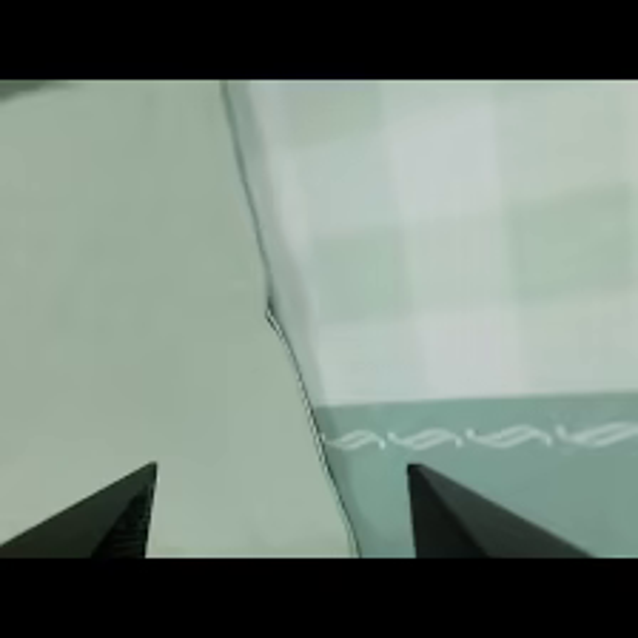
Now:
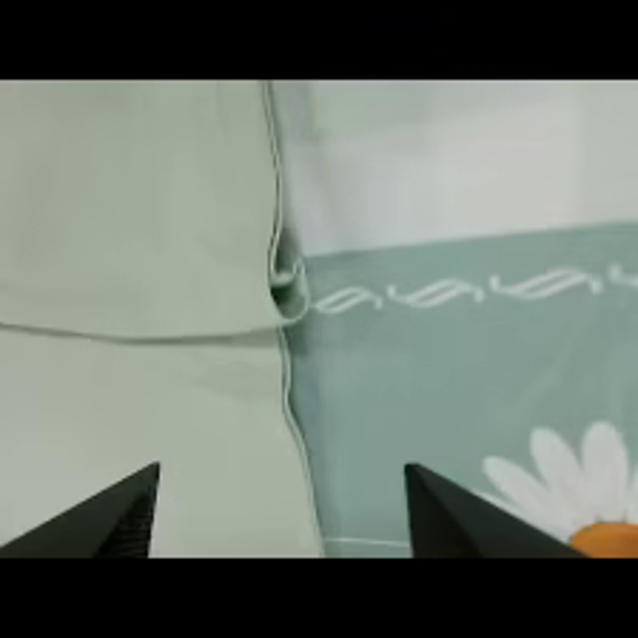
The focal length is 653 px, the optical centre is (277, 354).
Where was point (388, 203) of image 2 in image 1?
[395, 374]
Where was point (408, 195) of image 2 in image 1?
[410, 369]
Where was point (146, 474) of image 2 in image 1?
on the gripper
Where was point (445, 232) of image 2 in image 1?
[439, 398]
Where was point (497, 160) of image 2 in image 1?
[474, 351]
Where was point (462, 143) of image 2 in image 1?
[448, 337]
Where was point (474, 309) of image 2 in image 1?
[464, 455]
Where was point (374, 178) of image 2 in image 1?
[384, 355]
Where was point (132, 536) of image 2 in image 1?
on the gripper
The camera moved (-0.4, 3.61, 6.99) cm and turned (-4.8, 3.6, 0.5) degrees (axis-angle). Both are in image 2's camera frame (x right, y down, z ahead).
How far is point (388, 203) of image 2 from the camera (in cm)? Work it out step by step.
In image 1: (395, 374)
Lens distortion: small
Without the rotation = (395, 374) rotated by (4.8, -3.6, -0.5) degrees = (353, 318)
Shift in y = 318 − 203 = 115 px
Pixels from centre = 318 − 354 = -36 px
Depth = (focal length × move down − pixels from centre × move ahead) / shift = (653 × 3.61 − (-36) × 6.99) / 115 = (2357.33 − (-251.64)) / 115 = 2608.97 / 115 = 22.7 cm
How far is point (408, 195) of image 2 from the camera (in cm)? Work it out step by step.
In image 1: (410, 369)
Lens distortion: small
Without the rotation = (410, 369) rotated by (4.8, -3.6, -0.5) degrees = (368, 313)
Shift in y = 313 − 195 = 118 px
Pixels from centre = 313 − 354 = -41 px
Depth = (focal length × move down − pixels from centre × move ahead) / shift = (653 × 3.61 − (-41) × 6.99) / 118 = (2357.33 − (-286.59)) / 118 = 2643.92 / 118 = 22.4 cm
